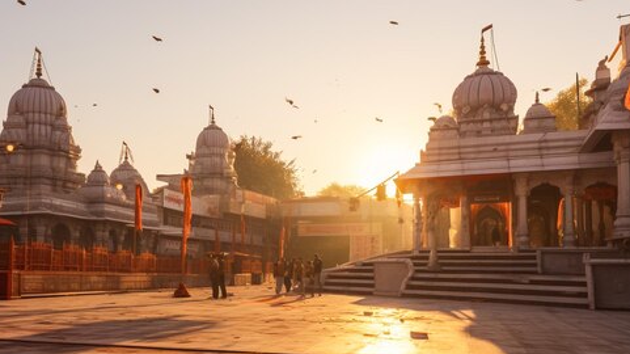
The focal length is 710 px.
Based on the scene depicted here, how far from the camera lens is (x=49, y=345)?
31.4ft

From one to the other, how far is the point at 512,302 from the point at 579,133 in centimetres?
1099

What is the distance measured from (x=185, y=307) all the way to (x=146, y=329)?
705cm

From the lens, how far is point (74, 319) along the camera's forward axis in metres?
14.2

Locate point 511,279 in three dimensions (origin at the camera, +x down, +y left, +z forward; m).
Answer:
(3.49, -6.67, 24.28)

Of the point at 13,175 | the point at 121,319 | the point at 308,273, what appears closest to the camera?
the point at 121,319

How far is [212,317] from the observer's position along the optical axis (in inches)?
592

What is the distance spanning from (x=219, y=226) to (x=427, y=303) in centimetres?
4045

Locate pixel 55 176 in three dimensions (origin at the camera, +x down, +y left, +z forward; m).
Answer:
(-0.04, 18.39, 49.65)

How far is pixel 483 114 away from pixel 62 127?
3054 cm

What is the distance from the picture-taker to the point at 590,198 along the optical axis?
2932 cm

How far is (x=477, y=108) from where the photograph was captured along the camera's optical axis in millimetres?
40853

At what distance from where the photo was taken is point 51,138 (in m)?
50.6

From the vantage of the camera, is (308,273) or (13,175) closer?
(308,273)

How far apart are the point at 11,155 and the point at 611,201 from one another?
1536 inches

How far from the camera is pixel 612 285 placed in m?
19.8

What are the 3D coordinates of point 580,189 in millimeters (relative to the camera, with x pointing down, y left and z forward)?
(504, -10854, 29227)

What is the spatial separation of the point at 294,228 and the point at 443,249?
35142 millimetres

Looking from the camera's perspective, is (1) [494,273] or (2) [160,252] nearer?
(1) [494,273]

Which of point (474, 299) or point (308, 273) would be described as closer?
point (474, 299)

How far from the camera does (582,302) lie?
66.1 ft

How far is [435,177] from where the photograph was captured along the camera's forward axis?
31075 millimetres

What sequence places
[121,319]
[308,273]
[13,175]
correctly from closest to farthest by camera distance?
[121,319], [308,273], [13,175]
